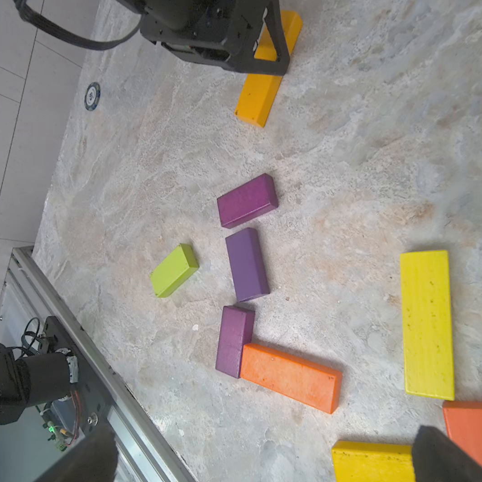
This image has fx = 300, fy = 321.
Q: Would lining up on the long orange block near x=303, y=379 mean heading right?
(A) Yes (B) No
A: (A) Yes
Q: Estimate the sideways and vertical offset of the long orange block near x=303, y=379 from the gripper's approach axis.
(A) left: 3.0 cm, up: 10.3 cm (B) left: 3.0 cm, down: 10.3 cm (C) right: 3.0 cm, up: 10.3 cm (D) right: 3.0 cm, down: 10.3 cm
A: (D) right: 3.0 cm, down: 10.3 cm
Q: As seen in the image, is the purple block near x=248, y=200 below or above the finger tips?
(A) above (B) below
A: (A) above
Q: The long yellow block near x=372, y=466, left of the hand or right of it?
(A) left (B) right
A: (B) right
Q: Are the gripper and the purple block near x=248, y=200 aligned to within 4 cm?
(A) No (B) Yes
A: (B) Yes
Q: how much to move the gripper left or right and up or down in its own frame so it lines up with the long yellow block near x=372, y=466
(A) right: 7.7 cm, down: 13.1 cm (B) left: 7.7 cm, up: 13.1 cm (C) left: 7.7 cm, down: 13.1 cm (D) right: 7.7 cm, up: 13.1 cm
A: (A) right: 7.7 cm, down: 13.1 cm
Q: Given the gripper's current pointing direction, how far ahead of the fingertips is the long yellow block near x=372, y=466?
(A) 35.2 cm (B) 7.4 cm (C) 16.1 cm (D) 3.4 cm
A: (B) 7.4 cm
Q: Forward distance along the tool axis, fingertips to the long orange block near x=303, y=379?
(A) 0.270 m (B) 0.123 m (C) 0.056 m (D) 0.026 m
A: (B) 0.123 m
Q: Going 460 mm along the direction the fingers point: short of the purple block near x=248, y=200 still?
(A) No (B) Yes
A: (A) No
